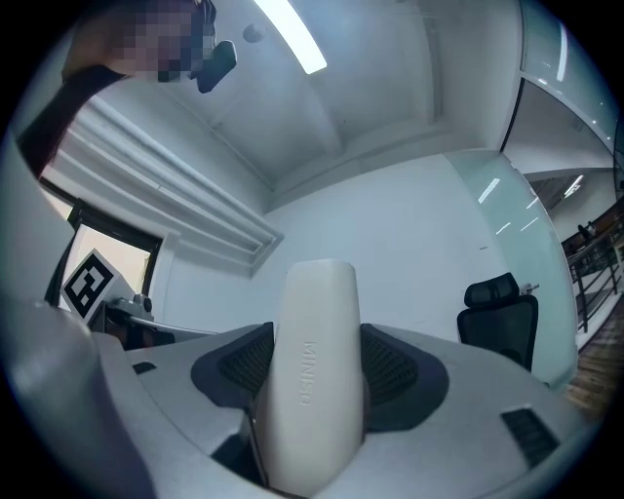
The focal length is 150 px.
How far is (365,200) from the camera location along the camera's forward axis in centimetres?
154.8

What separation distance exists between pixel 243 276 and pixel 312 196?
4.755 ft

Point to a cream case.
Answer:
(314, 371)

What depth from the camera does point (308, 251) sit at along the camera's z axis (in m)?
1.660

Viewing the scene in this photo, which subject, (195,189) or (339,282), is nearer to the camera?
(339,282)

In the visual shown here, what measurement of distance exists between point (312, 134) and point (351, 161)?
779 mm

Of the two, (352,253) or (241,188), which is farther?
(241,188)

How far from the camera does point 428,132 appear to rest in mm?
1592

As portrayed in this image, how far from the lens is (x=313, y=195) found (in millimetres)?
1955

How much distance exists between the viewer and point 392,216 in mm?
1338

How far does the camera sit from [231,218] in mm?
1438

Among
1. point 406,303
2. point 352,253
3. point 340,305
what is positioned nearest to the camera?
point 340,305

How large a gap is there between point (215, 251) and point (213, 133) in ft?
6.052

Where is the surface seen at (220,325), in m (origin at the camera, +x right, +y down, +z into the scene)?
(-1.042, 0.817, 1.392)

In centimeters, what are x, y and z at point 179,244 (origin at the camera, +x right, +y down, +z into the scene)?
(-138.9, -8.0, 121.8)

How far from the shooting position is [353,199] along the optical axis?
1.621m

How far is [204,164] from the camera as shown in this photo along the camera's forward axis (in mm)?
1553

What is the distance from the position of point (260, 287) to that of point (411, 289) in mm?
1688
